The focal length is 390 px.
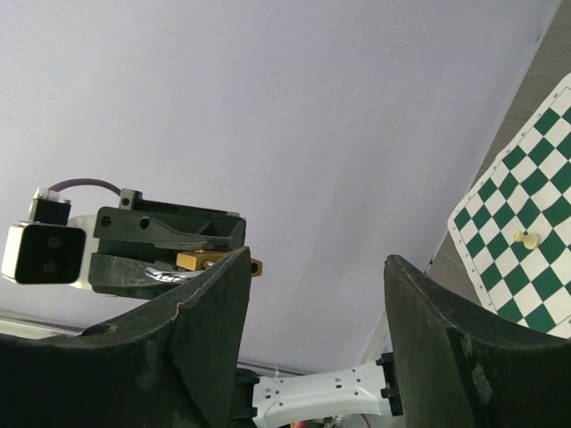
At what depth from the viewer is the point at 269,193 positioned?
767 millimetres

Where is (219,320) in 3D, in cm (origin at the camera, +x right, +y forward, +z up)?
(-1.8, 10.8, -2.9)

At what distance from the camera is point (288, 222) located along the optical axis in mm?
790

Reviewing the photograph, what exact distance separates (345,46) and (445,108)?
0.773 feet

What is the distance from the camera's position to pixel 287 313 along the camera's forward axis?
0.857 m

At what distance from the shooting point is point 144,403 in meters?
0.066

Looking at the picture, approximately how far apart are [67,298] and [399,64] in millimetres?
787

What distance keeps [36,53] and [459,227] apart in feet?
2.599

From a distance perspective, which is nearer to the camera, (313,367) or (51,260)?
(51,260)

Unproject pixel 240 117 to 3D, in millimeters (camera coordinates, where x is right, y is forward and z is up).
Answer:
(-81, 718, 177)

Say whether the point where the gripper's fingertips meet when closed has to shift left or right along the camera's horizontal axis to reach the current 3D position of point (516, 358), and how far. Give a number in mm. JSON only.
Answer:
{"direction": "right", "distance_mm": 17}

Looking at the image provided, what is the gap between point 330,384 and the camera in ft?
1.721

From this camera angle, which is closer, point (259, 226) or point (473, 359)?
point (473, 359)

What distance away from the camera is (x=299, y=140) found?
740mm

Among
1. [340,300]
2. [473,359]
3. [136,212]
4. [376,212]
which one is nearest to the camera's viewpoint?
[473,359]

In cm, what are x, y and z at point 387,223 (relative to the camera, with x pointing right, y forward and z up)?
(22.0, 81.2, -2.0)

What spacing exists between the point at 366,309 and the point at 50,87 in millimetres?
747

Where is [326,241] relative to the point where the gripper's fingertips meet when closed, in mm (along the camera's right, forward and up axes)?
(76, 662, -40)

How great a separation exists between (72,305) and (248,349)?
36.7 centimetres

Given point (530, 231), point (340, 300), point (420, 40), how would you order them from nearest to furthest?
1. point (530, 231)
2. point (420, 40)
3. point (340, 300)

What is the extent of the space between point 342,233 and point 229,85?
14.34 inches

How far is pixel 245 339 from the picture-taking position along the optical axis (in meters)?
0.867

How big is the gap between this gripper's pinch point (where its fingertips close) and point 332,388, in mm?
436

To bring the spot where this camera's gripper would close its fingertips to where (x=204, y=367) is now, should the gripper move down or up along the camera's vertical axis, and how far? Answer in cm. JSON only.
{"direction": "down", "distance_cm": 2.0}

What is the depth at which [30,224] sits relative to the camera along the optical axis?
0.906 ft

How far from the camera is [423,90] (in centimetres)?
73.1

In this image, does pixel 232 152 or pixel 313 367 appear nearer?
pixel 232 152
